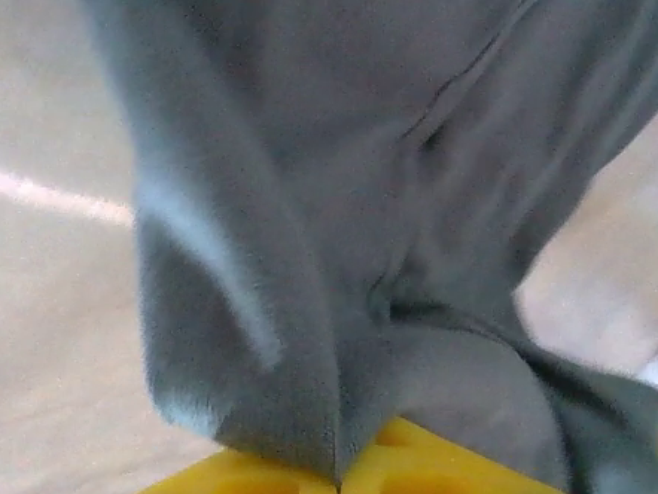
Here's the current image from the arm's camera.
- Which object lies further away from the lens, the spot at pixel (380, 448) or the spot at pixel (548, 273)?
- The spot at pixel (548, 273)
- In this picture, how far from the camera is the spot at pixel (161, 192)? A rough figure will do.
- 12 cm
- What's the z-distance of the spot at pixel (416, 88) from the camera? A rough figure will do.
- 18 cm
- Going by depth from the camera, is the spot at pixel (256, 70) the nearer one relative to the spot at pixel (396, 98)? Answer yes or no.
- Yes
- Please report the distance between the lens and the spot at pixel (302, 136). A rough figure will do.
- 16 cm
